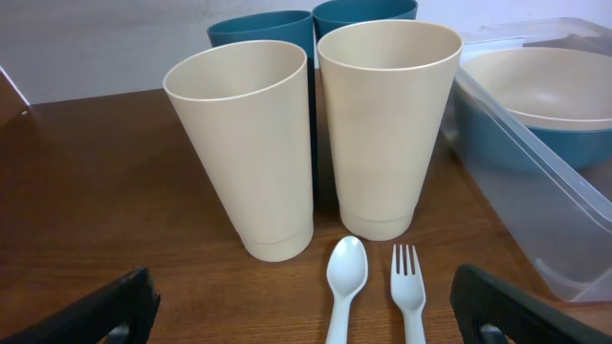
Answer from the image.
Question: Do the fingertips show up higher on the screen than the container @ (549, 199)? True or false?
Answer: False.

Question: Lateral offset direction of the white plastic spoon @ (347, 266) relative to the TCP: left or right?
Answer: Right, that's it.

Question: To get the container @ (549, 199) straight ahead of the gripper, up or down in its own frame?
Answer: In the gripper's own frame, pointing straight at the container @ (549, 199) requires the gripper to move down.

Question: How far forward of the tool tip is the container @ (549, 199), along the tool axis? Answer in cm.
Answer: 10.8 centimetres from the fingertips.

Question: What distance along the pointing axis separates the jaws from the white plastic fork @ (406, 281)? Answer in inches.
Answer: Roughly 4.4 inches ahead of the tips.

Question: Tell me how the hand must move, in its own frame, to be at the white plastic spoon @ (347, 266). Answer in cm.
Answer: It's 3.4 centimetres to the right, 11.1 centimetres down and 12.6 centimetres forward.

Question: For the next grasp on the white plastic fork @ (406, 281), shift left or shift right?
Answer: That's right.

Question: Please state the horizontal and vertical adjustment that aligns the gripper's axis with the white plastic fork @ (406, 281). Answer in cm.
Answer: To line the gripper up with the white plastic fork @ (406, 281) in its own frame, it should move 7.9 centimetres to the right and 11.3 centimetres down.

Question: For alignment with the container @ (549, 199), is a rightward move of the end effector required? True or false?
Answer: True.

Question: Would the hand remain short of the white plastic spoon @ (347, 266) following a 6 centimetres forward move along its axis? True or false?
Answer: True.

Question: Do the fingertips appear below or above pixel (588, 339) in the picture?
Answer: The fingertips appear above pixel (588, 339) in the picture.

